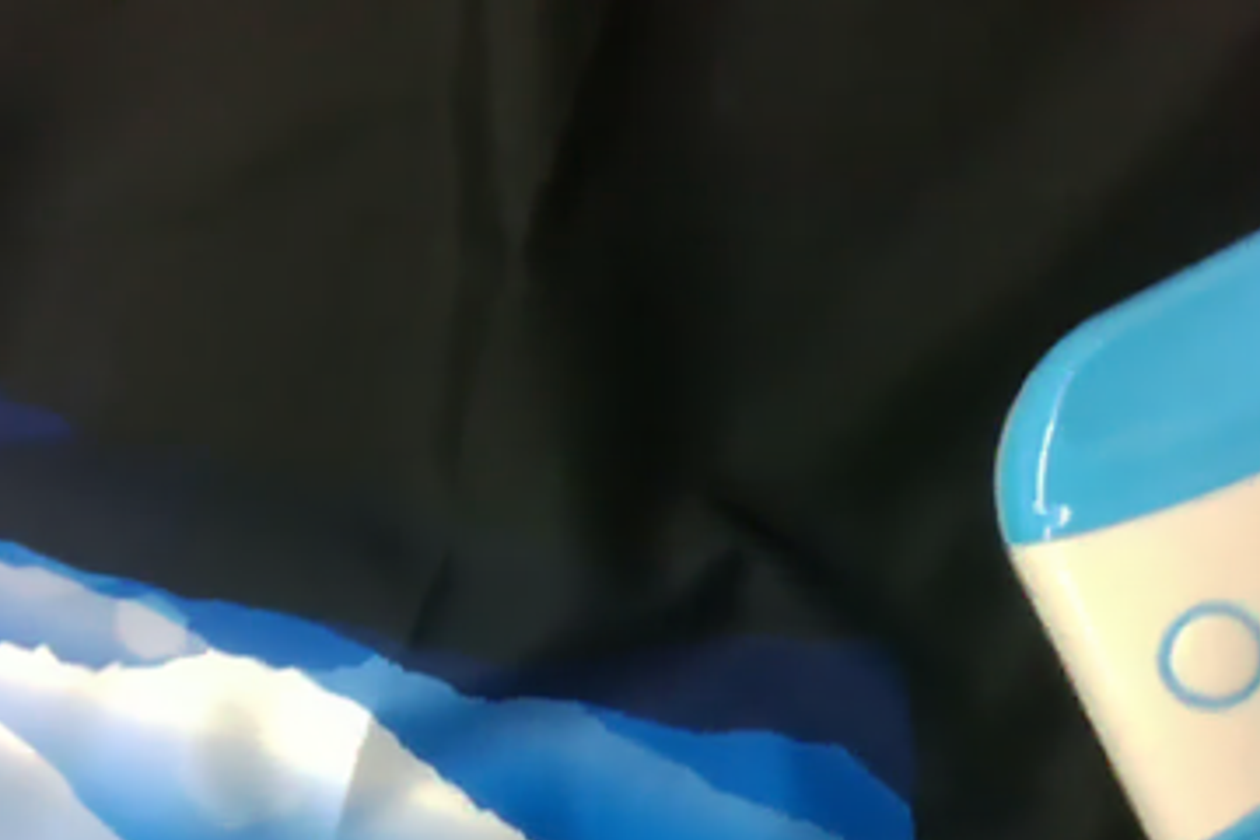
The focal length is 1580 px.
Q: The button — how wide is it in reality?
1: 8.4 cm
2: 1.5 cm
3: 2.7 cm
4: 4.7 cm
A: 3
